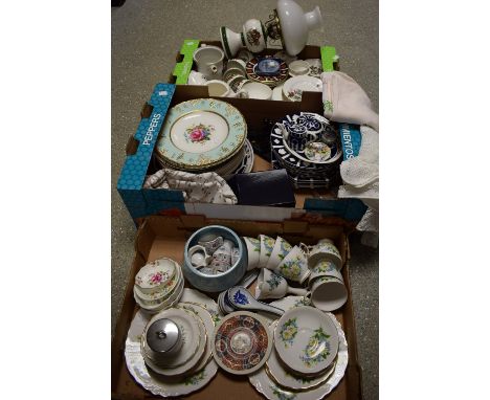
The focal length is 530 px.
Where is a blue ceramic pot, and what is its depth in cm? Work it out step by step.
Position in the image: (220, 278)
Edges: (210, 291), (220, 225)
Apparent size = √((220 − 210)² + (291 − 225)²) = 67 px
Real size ≈ 14.6 cm
Distance = focal length × real size ÷ apparent size = 530 × 14.6 ÷ 67 = 115.5 cm
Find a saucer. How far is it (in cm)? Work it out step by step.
Position in the image: (306, 340)
Edges: (292, 309), (319, 372)
Apparent size = √((319 − 292)² + (372 − 309)²) = 69 px
Real size ≈ 14.5 cm
Distance = focal length × real size ÷ apparent size = 530 × 14.5 ÷ 69 = 111.4 cm
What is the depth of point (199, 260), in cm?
118.7
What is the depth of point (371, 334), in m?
1.229
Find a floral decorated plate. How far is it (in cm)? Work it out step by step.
Position in the image: (201, 134)
Edges: (156, 149), (244, 119)
Apparent size = √((244 − 156)² + (149 − 119)²) = 93 px
Real size ≈ 23.2 cm
Distance = focal length × real size ÷ apparent size = 530 × 23.2 ÷ 93 = 132.2 cm
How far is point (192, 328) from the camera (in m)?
1.109
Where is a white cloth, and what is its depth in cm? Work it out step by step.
Position in the image: (364, 180)
Edges: (362, 126), (366, 243)
Apparent size = √((366 − 362)² + (243 − 126)²) = 117 px
Real size ≈ 26.4 cm
Distance = focal length × real size ÷ apparent size = 530 × 26.4 ÷ 117 = 119.6 cm
